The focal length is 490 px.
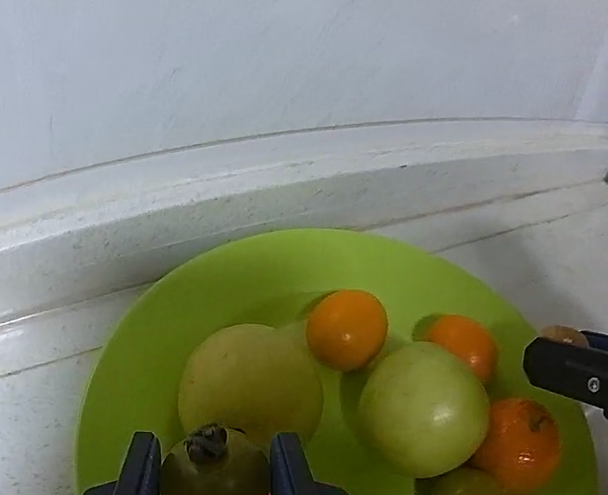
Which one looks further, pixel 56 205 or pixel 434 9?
pixel 434 9

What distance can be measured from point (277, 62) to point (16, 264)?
0.144 m

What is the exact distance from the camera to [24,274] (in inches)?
7.31

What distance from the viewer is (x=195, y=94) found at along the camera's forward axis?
0.640ft

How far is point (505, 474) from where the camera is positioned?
0.159 metres

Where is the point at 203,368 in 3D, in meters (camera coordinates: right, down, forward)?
(-0.032, 0.038, 0.147)

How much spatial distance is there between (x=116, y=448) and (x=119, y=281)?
9.2 centimetres

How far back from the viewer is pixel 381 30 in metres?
0.220

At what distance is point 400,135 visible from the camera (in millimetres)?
272

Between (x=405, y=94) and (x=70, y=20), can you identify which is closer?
(x=70, y=20)

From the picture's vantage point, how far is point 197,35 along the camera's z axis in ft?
0.582

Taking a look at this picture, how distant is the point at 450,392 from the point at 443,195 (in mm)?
181

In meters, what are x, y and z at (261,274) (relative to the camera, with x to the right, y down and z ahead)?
(-0.020, 0.013, 0.224)

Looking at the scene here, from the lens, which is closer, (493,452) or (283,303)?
(493,452)

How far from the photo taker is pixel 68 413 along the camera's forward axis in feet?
0.559

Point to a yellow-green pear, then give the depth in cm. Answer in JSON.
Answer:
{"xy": [248, 384], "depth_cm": 14.4}

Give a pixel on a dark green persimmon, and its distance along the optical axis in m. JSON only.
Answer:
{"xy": [216, 482], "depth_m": 0.100}

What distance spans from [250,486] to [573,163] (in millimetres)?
409

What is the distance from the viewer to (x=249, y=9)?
181mm
